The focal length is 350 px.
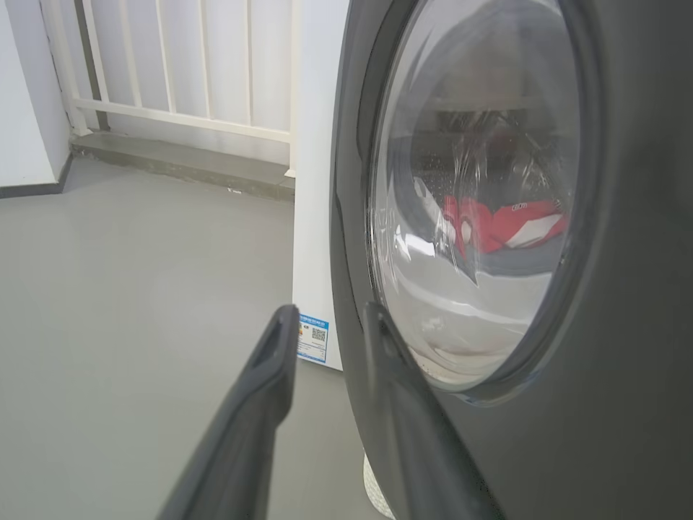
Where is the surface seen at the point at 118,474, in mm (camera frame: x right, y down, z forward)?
(-310, 291, 447)

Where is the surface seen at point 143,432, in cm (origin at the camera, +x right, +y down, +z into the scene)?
(-30.3, 25.9, 50.0)

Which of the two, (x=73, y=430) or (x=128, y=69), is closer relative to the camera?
(x=73, y=430)

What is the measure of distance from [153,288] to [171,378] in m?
0.257

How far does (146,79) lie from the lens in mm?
1183

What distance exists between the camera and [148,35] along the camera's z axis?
1.107 meters

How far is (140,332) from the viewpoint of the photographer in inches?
25.72

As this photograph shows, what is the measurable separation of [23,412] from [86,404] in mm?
84

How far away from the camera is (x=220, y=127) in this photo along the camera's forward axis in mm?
1201

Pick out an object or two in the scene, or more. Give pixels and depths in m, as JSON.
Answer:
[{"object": "small blue label", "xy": [313, 338], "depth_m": 0.636}, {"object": "white railing", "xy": [206, 66], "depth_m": 1.121}]

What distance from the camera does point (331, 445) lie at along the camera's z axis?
0.544m

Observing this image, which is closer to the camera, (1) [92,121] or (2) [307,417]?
(2) [307,417]

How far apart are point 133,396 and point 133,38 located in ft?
3.775

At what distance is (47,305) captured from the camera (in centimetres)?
66.7

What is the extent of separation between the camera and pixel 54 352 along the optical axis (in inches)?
22.90

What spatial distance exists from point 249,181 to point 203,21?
0.488 m

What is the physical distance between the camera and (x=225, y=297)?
2.534ft

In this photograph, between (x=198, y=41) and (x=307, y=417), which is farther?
(x=198, y=41)
